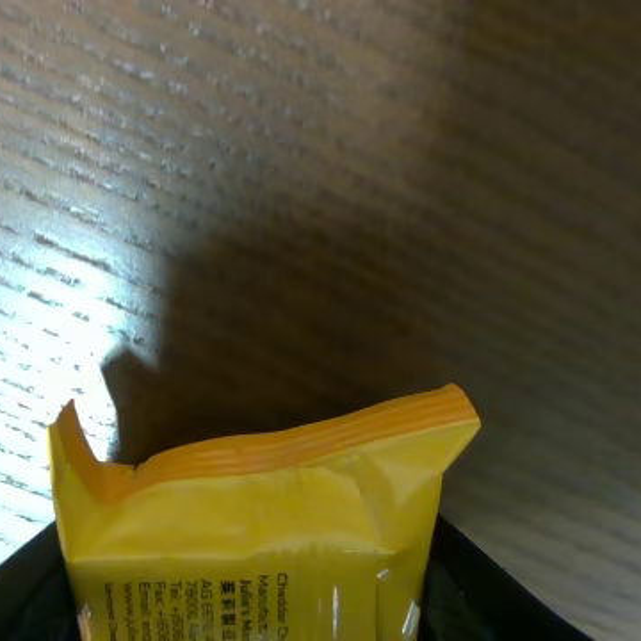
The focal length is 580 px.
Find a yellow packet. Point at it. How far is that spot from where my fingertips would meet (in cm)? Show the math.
Where the fingertips would meet: at (244, 525), depth ≈ 9.5 cm
Yellow packet: at (251, 540), depth ≈ 7.1 cm
Forward = object depth - fingertip depth = 7.1 - 9.5 = -2.4 cm
Right of the fingertips ≈ 0.1 cm
Down from the fingertips ≈ -0.7 cm
Total distance = √(forward² + right² + down²) = √((-2.4)² + 0.1² + (-0.7)²) = 2.5 cm
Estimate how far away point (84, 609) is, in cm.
7.2
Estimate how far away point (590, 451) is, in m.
0.094
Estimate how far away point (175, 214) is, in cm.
8.5
